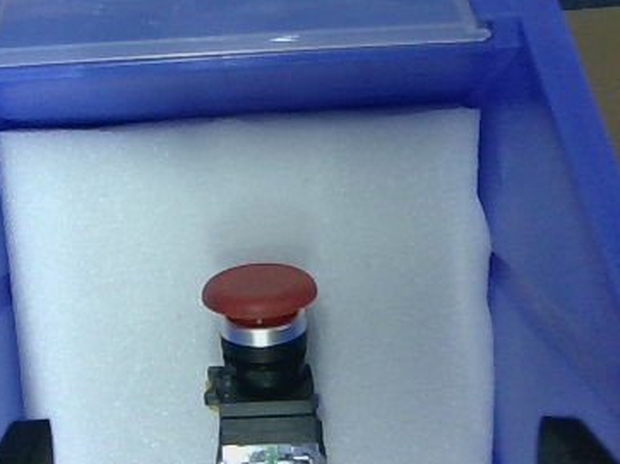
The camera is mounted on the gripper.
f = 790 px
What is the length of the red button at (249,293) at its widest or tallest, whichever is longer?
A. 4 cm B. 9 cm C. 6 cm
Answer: A
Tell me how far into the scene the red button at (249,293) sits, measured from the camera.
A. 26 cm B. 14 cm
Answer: A
